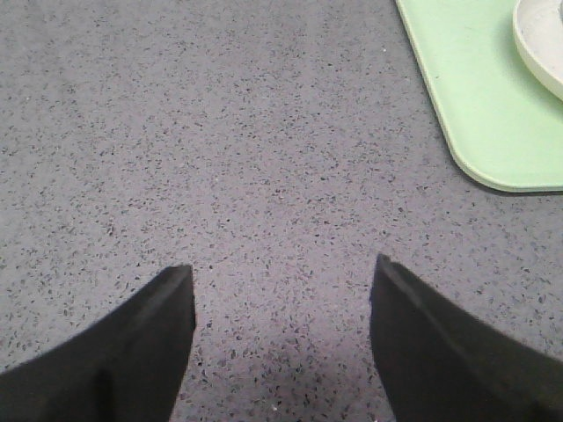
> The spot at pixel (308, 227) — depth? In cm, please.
26.4 cm.
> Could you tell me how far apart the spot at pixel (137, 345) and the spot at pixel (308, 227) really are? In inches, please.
7.4 in.
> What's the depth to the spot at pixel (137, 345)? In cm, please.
8.0 cm.
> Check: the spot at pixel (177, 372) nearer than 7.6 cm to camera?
No.
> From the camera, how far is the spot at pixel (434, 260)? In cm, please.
25.3 cm.
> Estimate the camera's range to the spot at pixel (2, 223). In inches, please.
10.3 in.
